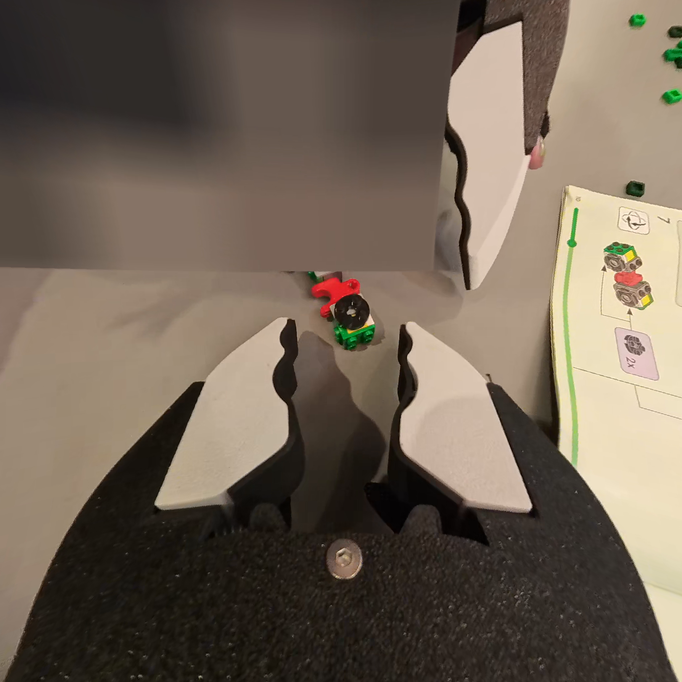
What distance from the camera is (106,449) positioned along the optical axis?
0.142m

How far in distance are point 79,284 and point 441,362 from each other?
19.3 centimetres

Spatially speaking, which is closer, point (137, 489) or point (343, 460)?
point (137, 489)

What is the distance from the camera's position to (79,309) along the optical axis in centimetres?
16.6

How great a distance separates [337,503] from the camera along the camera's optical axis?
0.131 m

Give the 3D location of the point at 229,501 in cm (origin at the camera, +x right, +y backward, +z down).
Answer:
(-2.2, -6.2, 3.2)

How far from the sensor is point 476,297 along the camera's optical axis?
0.525ft

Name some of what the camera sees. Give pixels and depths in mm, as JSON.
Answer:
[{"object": "assembly", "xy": [348, 313], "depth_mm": 137}]

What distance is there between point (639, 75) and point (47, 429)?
1.354ft

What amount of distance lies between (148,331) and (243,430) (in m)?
0.116

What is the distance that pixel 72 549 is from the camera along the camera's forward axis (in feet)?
0.177

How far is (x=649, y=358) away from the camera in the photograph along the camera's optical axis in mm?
140

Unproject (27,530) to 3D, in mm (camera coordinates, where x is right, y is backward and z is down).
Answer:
(-133, -132, 81)

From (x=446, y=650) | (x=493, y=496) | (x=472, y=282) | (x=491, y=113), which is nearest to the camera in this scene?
(x=446, y=650)

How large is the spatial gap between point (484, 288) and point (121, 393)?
0.190 m

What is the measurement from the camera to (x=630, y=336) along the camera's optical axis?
146 millimetres

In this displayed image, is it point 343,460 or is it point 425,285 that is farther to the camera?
point 425,285

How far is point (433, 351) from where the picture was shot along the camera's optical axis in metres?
0.105
